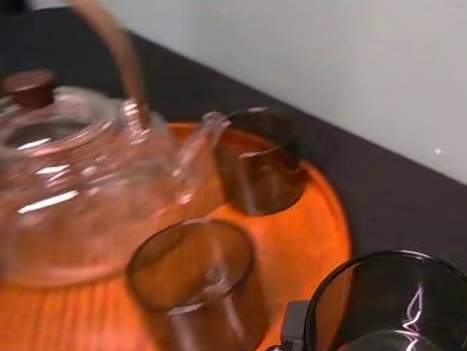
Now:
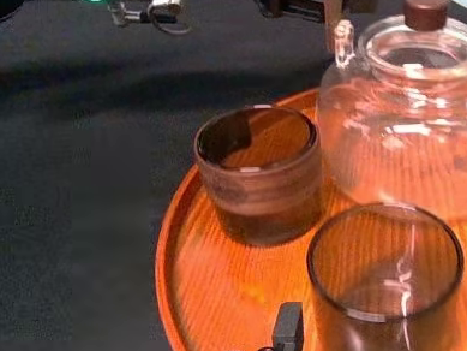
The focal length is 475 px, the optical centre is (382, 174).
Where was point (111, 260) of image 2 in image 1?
out of view
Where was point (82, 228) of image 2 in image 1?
out of view
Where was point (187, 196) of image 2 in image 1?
out of view
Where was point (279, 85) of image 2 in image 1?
out of view
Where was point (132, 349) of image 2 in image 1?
out of view
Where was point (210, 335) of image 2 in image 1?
out of view
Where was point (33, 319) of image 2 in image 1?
out of view
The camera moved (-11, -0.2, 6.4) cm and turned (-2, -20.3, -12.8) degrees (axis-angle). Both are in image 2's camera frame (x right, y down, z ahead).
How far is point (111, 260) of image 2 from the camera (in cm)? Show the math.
In image 1: out of view, so can't triangulate
Depth by eye: about 28.2 cm
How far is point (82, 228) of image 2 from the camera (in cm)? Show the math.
In image 1: out of view, so can't triangulate
Depth by eye: about 30.3 cm
